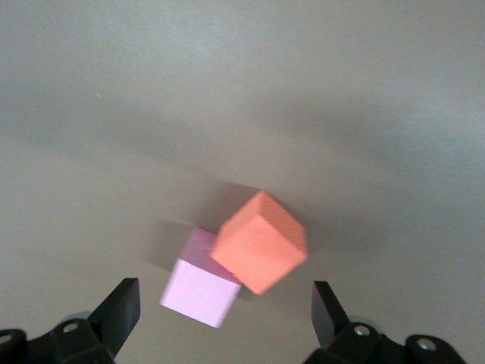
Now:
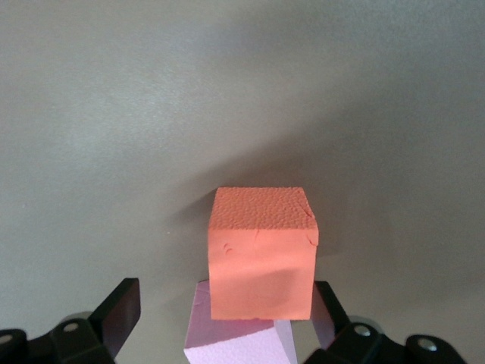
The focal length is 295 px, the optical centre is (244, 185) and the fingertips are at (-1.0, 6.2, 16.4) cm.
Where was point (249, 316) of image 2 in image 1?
[231, 270]
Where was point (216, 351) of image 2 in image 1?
[197, 273]
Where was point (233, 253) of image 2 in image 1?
[258, 235]
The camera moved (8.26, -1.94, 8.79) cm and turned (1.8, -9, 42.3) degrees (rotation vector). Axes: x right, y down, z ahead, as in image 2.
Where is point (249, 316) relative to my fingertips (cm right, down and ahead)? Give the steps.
In image 1: (231, 270)
Lens distortion: small
With the camera's turn undone = (231, 270) rotated by (-1.8, 9, -42.3) degrees = (340, 251)
Parallax in x = 340 - 249 = 91 px
Pixels from centre = 340 - 244 = 96 px
Depth = (focal length * move right - pixels from centre * move ahead) / parallax = (295 * 8.26 - 96 * 8.79) / 91 = (2436.7 - 843.84) / 91 = 1592.86 / 91 = 17.5 cm
Right of the camera = (x - centre x) * depth / focal length = (249 - 244) * 17.5 / 295 = 0.3 cm
Down from the camera = (y - centre y) * depth / focal length = (316 - 185) * 17.5 / 295 = 7.8 cm
Offset = (right, down, depth) - fingertips = (0.3, 7.8, 17.5) - (-1.0, 6.2, 16.4) = (1.3, 1.6, 1.1) cm
Would the fingertips close on that exact spot? maybe
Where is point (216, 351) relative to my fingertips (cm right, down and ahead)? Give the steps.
In image 1: (197, 273)
Lens distortion: small
With the camera's turn undone = (197, 273) rotated by (-1.8, 9, -42.3) degrees = (315, 275)
Parallax in x = 315 - 216 = 99 px
Pixels from centre = 315 - 244 = 71 px
Depth = (focal length * move right - pixels from centre * move ahead) / parallax = (295 * 8.26 - 71 * 8.79) / 99 = (2436.7 - 624.09) / 99 = 1812.61 / 99 = 18.3 cm
Right of the camera ≈ -1.8 cm
Down from the camera ≈ 10.4 cm
Offset = (right, down, depth) - fingertips = (-1.8, 10.4, 18.3) - (-1.0, 6.2, 16.4) = (-0.8, 4.2, 1.9) cm
Would the fingertips close on that exact spot? no
